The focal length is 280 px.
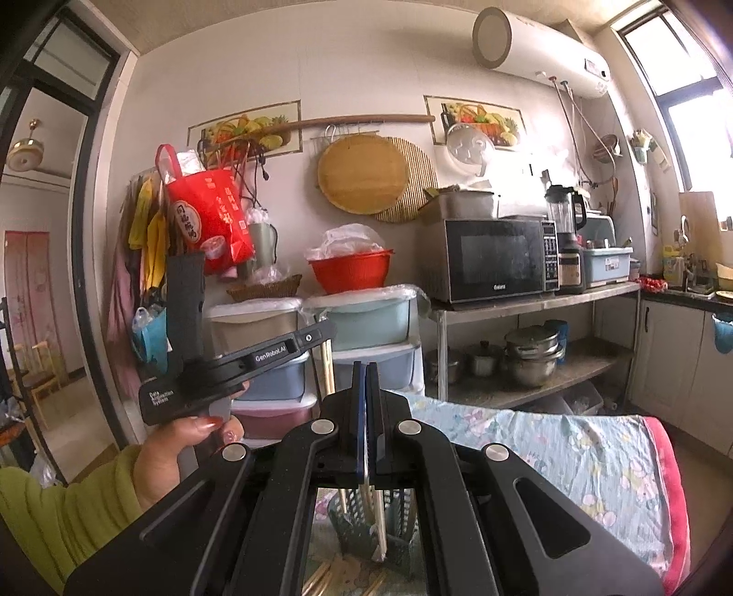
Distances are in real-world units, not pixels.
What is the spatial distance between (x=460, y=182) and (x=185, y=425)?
1.284 meters

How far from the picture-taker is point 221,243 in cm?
90.1

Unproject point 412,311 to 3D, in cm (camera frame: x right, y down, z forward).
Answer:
(15.1, 2.9, 86.9)

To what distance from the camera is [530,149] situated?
1.137 m

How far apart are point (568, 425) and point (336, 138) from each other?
50.40 inches

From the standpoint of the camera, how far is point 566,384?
87.4 cm

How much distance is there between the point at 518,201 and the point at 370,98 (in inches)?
33.67

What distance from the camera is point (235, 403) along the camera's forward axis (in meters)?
0.861

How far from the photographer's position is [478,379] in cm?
105.5

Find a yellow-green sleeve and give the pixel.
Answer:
(60, 504)

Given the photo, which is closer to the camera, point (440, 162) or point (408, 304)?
point (408, 304)

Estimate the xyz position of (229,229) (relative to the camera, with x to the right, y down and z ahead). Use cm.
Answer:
(-47.5, -25.5, 89.3)

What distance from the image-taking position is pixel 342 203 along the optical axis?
3.501 feet

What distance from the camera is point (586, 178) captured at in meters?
1.152

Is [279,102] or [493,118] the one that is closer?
[279,102]

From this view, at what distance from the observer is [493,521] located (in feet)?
0.157

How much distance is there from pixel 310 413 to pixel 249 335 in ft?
1.097
